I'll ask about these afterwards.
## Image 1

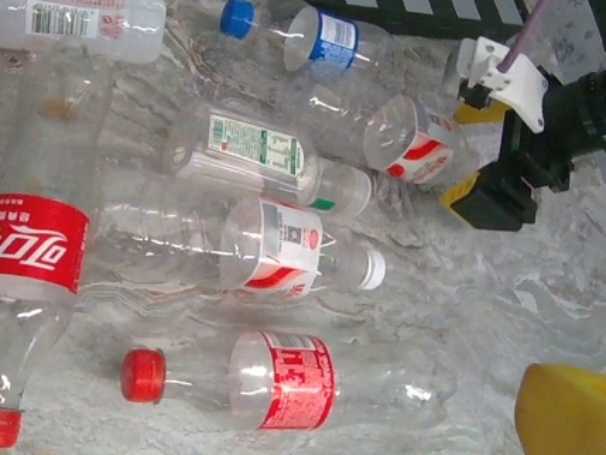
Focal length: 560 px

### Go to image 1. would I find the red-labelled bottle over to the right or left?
left

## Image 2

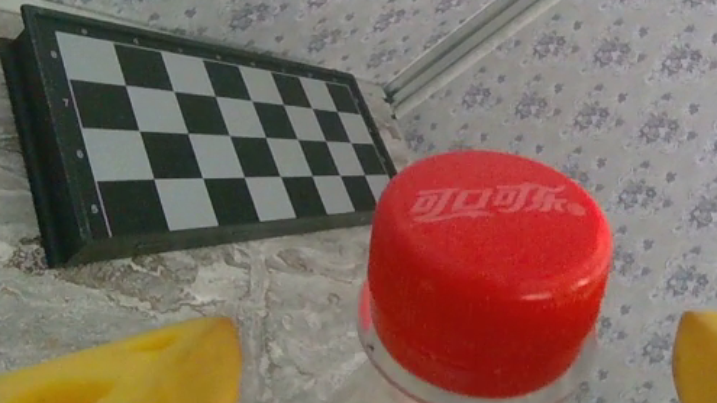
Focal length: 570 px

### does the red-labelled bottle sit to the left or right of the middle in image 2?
right

